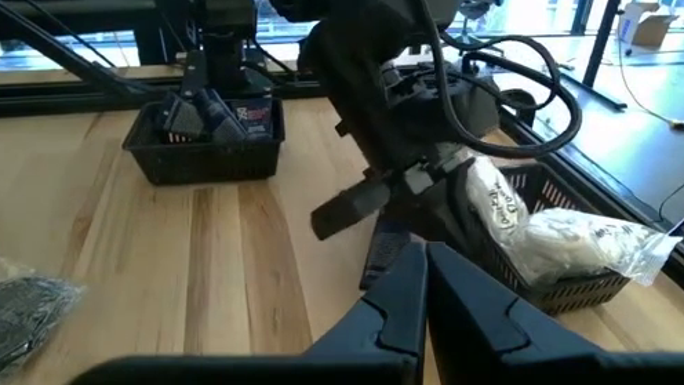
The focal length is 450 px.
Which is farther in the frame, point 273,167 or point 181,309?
point 273,167

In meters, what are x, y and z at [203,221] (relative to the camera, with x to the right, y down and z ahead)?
(-0.129, 0.027, 0.438)

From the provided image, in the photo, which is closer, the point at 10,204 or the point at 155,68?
the point at 10,204

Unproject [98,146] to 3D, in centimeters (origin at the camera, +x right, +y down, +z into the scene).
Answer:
(-28.3, -5.4, 55.2)

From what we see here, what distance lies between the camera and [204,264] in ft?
1.28

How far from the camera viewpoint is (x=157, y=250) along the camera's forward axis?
15.95 inches

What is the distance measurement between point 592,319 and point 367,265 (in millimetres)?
184

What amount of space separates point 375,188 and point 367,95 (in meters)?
0.07

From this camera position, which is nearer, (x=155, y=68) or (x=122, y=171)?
(x=122, y=171)

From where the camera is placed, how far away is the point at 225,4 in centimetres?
57.5

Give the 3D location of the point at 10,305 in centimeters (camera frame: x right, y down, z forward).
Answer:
(-23.2, 7.9, 34.2)

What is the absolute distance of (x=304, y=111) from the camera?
2.132 feet

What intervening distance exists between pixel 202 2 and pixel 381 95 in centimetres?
37.0

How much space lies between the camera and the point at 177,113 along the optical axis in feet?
1.72

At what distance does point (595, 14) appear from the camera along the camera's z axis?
3444 millimetres

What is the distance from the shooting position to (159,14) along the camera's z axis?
934 millimetres

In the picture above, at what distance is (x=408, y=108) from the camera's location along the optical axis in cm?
30.4

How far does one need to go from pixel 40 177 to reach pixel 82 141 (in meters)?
0.08

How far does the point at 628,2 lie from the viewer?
343.2 cm

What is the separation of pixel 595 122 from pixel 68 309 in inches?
111.30

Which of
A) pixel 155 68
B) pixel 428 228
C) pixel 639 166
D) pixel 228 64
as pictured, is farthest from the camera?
pixel 639 166

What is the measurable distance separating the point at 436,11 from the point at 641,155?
2.48 m

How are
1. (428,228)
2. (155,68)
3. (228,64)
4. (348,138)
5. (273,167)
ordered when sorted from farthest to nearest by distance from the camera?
(155,68) > (228,64) > (348,138) > (273,167) > (428,228)
